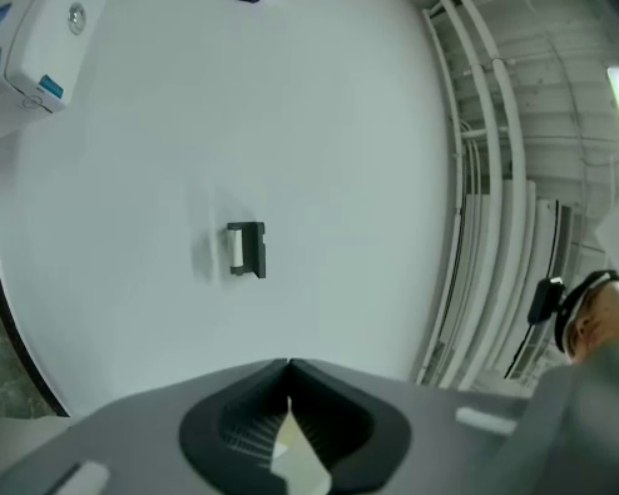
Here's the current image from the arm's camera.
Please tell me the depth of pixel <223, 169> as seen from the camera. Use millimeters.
531 mm
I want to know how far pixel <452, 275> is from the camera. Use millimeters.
1295 mm
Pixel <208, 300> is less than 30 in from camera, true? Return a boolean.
True
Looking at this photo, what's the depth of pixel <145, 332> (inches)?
17.4 in
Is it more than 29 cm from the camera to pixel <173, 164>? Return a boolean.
True
